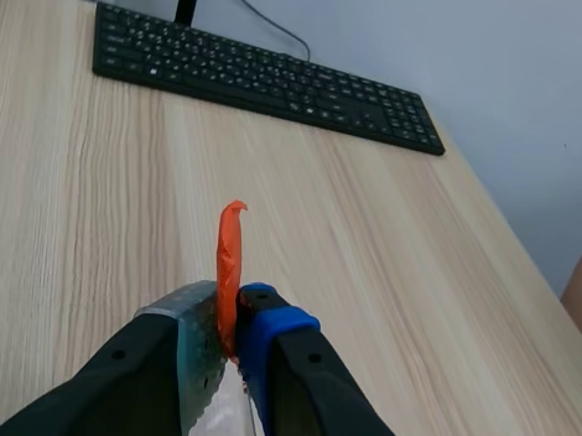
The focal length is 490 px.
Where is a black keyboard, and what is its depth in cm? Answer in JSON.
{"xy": [147, 51], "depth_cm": 47.4}
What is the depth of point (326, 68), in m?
0.589
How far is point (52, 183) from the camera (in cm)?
34.5
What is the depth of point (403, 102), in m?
0.616
